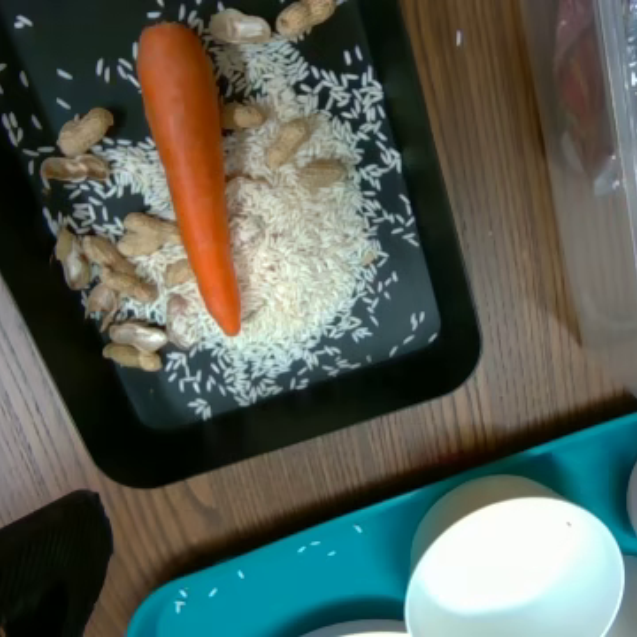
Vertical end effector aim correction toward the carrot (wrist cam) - Up
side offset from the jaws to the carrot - Left: 3.2 in
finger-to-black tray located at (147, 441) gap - 9.1 in
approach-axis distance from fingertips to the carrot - 7.0 in
